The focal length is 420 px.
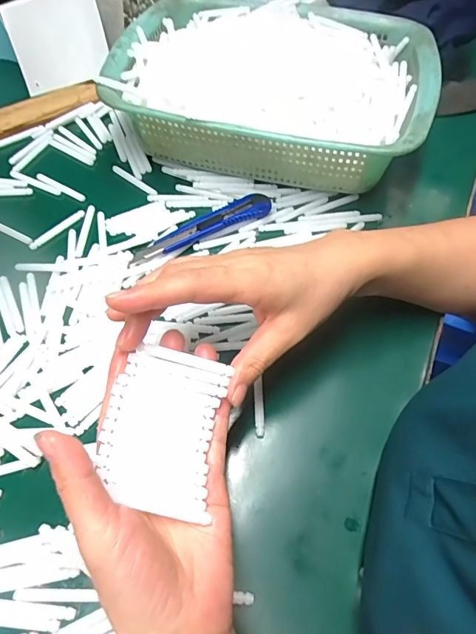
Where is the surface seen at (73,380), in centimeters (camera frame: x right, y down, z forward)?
(-12.4, 4.8, 31.9)

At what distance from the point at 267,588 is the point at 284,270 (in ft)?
0.654

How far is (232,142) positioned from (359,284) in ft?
0.619

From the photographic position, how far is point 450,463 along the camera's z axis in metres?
0.222

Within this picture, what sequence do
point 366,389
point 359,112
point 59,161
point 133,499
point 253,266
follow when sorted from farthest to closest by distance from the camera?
point 59,161 > point 359,112 > point 366,389 > point 253,266 > point 133,499

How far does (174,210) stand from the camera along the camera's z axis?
405mm

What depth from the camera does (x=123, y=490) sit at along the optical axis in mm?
214

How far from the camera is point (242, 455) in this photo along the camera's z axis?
0.298 m

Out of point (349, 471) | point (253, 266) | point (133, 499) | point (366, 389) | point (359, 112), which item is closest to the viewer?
point (133, 499)

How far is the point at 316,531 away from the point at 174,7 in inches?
20.66

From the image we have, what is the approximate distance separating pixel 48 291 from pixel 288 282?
0.217 metres

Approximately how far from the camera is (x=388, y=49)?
0.435 m

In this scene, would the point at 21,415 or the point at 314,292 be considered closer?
the point at 314,292

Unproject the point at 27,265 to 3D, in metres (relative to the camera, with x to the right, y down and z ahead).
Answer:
(-0.182, -0.045, 0.368)

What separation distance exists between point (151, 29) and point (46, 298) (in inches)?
11.99

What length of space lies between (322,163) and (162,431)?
0.269m

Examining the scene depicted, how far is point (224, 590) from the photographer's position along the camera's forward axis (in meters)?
0.209

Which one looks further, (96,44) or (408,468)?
(96,44)

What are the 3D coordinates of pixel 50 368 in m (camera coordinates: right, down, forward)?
(-0.142, 0.039, 0.323)

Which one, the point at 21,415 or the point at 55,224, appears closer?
the point at 21,415

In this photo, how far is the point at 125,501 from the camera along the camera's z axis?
0.212m

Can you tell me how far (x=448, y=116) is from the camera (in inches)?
18.78

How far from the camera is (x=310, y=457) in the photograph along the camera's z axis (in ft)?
0.975
